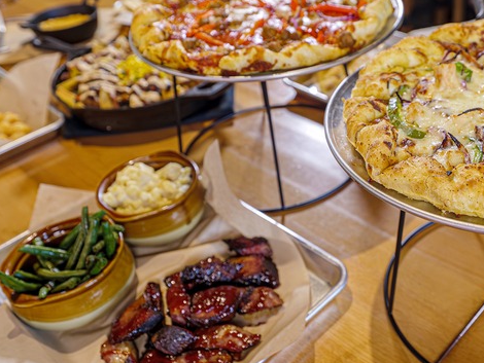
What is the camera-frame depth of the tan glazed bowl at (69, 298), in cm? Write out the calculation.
Opposite edges: (10, 306), (127, 245)
True size across the line of sight ≈ 14.2 cm
Apparent size = √((127 - 10)² + (306 - 245)²) = 132 px
Focal length ≈ 710 px
Distance from the camera = focal length · true size / apparent size = 710 · 14.2 / 132 = 76.4 cm
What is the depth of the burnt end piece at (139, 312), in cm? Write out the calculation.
Opposite edges: (160, 285), (108, 341)
True size across the line of sight ≈ 8.2 cm
Apparent size = √((160 - 108)² + (341 - 285)²) = 76 px
Distance from the camera = focal length · true size / apparent size = 710 · 8.2 / 76 = 76.6 cm
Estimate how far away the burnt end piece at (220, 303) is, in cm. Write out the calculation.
Opposite edges: (189, 310), (242, 296)
True size across the line of sight ≈ 6.0 cm
Apparent size = √((242 - 189)² + (310 - 296)²) = 55 px
Distance from the camera = focal length · true size / apparent size = 710 · 6.0 / 55 = 77.5 cm
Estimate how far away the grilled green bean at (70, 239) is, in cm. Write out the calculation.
Opposite edges: (80, 225), (61, 249)
True size across the line of sight ≈ 3.5 cm
Apparent size = √((80 - 61)² + (249 - 225)²) = 31 px
Distance from the camera = focal length · true size / apparent size = 710 · 3.5 / 31 = 80.2 cm
